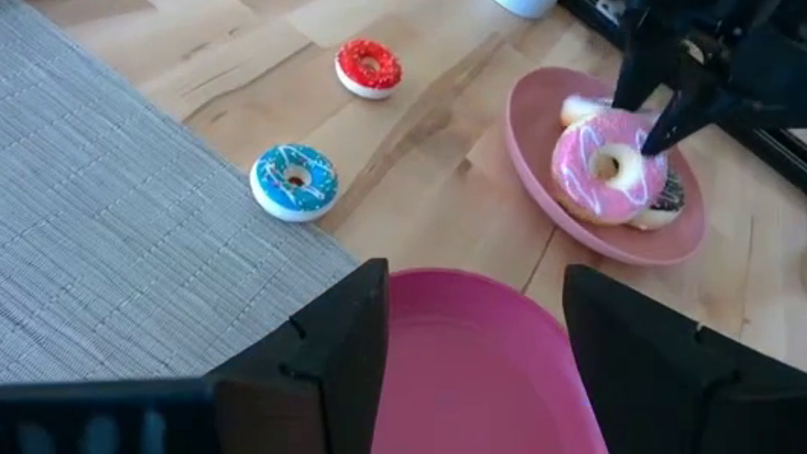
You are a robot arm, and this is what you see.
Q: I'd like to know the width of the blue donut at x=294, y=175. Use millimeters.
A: 47 millimeters
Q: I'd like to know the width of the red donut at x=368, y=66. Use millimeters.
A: 49 millimeters
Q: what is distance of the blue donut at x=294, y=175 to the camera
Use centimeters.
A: 28.5 centimeters
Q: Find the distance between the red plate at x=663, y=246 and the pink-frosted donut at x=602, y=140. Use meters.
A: 0.101 meters
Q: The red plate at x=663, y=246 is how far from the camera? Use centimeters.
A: 38.4 centimeters
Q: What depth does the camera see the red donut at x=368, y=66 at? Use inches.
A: 14.8 inches
